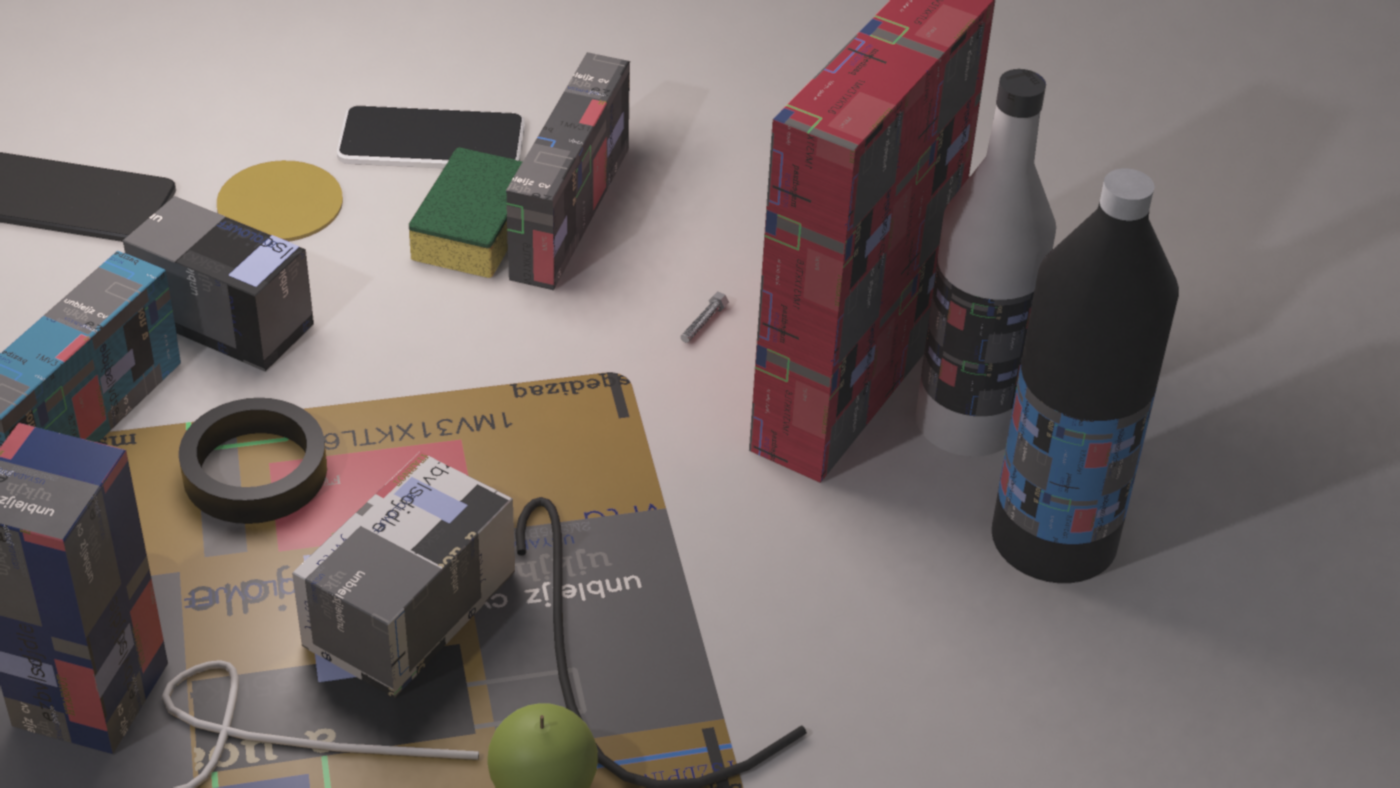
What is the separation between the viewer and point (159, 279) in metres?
1.607

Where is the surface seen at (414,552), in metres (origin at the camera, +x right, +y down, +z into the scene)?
(-0.182, 0.101, 1.449)

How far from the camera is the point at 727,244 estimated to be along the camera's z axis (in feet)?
5.883

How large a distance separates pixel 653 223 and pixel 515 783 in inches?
23.06

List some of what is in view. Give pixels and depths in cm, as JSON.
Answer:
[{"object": "bottle", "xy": [1086, 389], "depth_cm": 142.3}, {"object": "box", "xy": [228, 281], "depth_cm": 162.7}]

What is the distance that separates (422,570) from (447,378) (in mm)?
264

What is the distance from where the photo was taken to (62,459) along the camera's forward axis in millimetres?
1325

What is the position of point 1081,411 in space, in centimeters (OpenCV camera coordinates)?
(24.1, 1.1, 143.7)

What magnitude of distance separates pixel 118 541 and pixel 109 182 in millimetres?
538

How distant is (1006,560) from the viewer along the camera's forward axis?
5.118 feet

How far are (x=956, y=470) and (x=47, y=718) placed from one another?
64.1 centimetres

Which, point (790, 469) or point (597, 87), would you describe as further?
point (597, 87)

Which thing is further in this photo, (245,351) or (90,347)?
(245,351)

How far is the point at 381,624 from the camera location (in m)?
1.409

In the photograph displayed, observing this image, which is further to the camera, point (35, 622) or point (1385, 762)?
point (1385, 762)

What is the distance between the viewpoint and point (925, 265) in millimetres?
1624

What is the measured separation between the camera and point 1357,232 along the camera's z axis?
1.832 meters

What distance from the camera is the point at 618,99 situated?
180.5 centimetres
